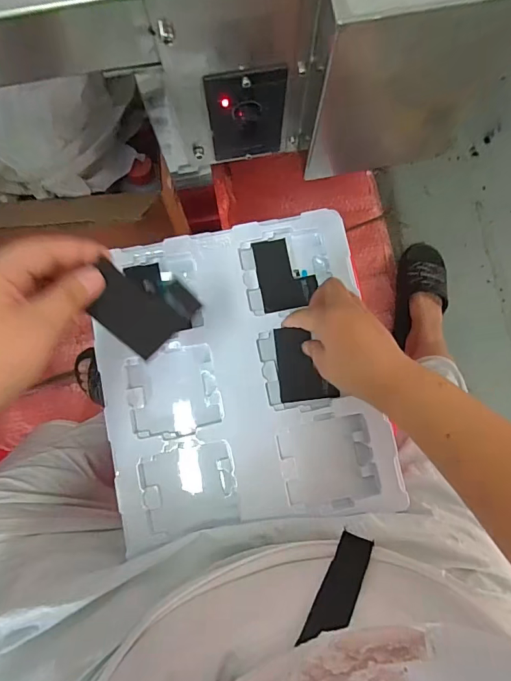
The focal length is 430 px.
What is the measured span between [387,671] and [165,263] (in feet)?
1.268

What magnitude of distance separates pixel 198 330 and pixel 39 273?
204mm

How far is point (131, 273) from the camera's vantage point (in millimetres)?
464

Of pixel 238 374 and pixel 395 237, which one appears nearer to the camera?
pixel 238 374

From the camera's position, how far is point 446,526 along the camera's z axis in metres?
0.416

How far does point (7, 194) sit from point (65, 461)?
443 millimetres

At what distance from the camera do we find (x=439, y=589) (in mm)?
310

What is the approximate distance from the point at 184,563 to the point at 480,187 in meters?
1.043

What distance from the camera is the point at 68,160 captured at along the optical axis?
671 mm

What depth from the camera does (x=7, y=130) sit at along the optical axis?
64.3cm

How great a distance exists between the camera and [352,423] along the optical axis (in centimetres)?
44.4

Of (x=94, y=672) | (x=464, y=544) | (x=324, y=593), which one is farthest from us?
(x=464, y=544)

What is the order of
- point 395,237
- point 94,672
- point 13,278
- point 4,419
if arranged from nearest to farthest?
point 13,278, point 94,672, point 4,419, point 395,237

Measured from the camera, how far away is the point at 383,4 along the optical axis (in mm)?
232

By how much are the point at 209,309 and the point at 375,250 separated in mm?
646

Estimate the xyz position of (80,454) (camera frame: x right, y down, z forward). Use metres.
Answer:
(-0.217, 0.142, 0.539)

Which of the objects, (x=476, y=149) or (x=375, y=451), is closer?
(x=375, y=451)

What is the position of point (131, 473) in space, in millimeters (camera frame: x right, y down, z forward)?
(-123, 132, 432)

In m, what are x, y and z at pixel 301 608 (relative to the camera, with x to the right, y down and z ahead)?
(0.029, 0.169, 0.274)

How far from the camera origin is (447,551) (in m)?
0.394

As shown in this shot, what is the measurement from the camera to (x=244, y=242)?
0.463m

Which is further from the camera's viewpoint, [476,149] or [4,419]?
[476,149]

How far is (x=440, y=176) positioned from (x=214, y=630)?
105.5 centimetres
